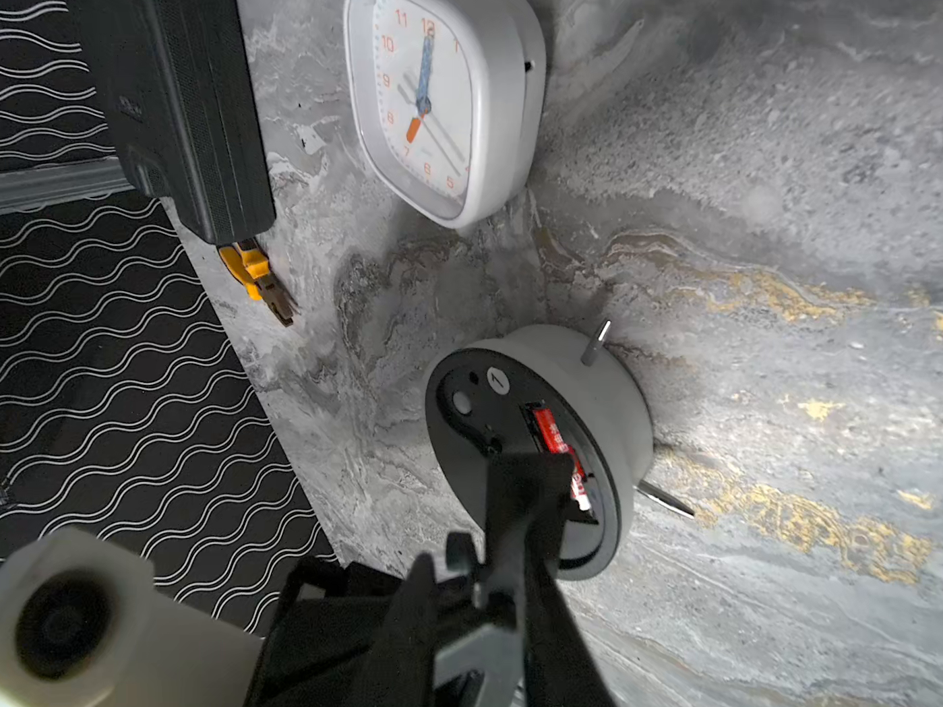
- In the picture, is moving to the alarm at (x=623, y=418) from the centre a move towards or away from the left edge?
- away from
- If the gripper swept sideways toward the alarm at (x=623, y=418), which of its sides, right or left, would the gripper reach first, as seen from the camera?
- left
